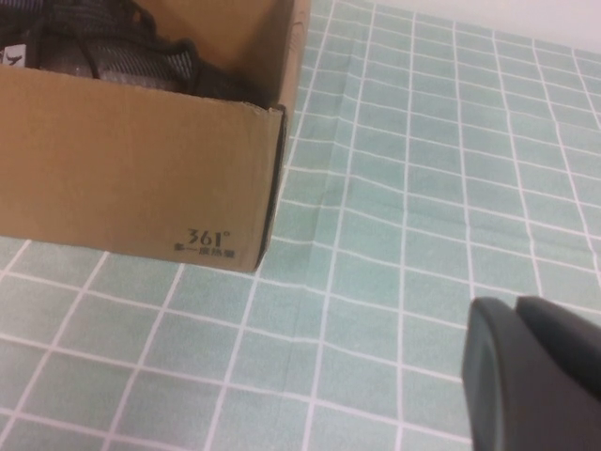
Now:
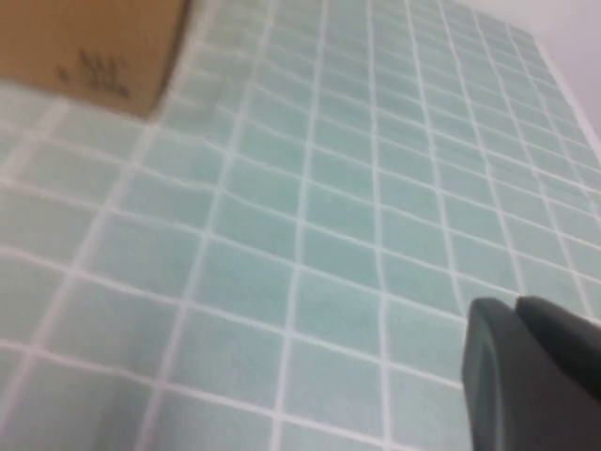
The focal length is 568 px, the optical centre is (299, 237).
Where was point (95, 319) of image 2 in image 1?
out of view
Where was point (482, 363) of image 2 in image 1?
on the gripper
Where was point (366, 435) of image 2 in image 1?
out of view
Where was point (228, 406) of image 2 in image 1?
out of view
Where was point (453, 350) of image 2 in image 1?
out of view
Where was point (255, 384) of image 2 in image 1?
out of view
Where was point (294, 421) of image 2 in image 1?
out of view
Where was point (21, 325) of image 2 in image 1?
out of view
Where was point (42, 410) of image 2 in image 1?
out of view
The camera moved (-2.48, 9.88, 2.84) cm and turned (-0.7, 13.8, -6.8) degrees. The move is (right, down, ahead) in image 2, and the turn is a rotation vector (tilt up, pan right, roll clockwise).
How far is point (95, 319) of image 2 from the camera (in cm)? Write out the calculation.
In image 1: out of view, so can't triangulate
Depth by eye ≈ 26.0 cm
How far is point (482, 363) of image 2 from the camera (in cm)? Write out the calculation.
In image 1: it moves with the camera, so can't triangulate
Depth by eye ≈ 10.6 cm
